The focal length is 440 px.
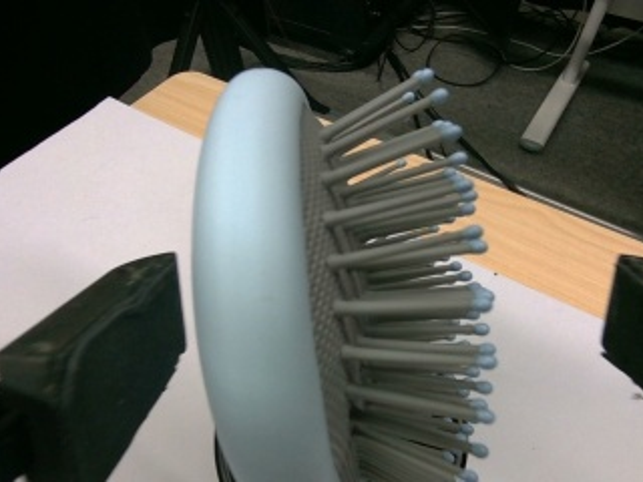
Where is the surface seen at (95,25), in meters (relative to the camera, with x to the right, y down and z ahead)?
(-0.599, -0.576, 1.200)

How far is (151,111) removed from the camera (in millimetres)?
463

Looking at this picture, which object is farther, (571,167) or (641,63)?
(641,63)

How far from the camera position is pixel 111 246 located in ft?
1.10

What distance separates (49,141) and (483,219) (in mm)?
390

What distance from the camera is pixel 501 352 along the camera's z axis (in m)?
0.26

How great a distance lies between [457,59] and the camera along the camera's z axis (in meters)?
1.54

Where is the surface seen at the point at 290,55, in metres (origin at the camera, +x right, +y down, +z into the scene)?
(-0.112, -0.688, 1.623)

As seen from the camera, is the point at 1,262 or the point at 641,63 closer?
the point at 1,262

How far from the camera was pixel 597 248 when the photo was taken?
32.4cm

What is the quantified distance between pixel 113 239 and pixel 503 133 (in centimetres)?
124.9

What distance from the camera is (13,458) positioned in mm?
56

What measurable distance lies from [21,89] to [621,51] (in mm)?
1884

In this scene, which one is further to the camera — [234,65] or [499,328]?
[234,65]

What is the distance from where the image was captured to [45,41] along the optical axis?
42.74 inches

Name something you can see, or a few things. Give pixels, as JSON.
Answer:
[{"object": "pale blue hairbrush", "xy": [272, 302]}]

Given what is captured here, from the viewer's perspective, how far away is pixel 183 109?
46.1 centimetres

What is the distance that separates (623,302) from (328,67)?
5.230ft
